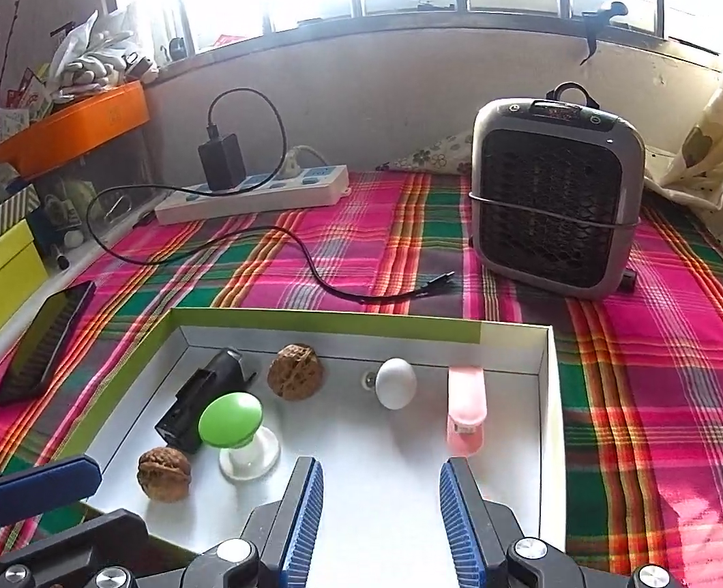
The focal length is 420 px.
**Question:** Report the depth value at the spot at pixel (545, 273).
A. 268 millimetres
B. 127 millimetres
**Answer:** A. 268 millimetres

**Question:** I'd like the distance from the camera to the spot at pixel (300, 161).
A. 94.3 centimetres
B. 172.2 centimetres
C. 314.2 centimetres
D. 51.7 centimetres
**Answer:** D. 51.7 centimetres

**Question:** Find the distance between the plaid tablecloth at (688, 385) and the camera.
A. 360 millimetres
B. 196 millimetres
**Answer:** B. 196 millimetres

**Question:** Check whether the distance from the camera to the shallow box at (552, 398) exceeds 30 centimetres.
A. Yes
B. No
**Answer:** B. No

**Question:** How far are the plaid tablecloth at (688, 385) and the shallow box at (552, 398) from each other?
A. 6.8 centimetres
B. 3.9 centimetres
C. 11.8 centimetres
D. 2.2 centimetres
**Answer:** C. 11.8 centimetres

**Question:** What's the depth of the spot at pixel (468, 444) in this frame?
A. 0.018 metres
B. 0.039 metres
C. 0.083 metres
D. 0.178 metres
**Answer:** D. 0.178 metres

